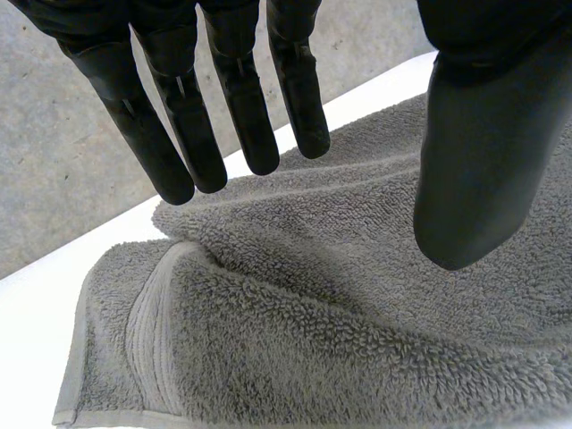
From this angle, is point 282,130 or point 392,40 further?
point 392,40

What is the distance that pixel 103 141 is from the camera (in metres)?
0.611

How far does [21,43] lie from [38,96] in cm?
7.7

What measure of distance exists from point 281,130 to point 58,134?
40.1 cm

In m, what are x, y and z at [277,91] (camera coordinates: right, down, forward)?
(-0.020, -0.270, 0.751)

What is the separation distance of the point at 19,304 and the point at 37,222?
0.210m

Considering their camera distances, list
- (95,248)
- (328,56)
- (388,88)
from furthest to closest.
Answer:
(328,56), (388,88), (95,248)

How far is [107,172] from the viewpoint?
624 millimetres

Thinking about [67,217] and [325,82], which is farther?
[325,82]

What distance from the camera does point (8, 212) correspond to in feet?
1.848

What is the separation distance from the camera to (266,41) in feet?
2.350

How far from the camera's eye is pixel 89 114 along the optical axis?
0.593 meters

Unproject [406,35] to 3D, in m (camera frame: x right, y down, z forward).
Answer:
(0.308, -0.471, 0.899)

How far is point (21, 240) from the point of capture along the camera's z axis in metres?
0.580

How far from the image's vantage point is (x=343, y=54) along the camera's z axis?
0.819m

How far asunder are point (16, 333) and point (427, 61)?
868 millimetres

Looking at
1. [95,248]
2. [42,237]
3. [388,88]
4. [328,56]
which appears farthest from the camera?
[328,56]

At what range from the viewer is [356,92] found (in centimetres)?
78.7

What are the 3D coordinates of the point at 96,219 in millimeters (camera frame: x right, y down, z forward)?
(-342, 3, 629)

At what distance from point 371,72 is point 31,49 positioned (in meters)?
0.696

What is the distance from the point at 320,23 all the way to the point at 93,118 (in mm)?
512

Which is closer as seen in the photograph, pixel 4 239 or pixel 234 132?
pixel 4 239

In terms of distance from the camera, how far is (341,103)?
73.6cm
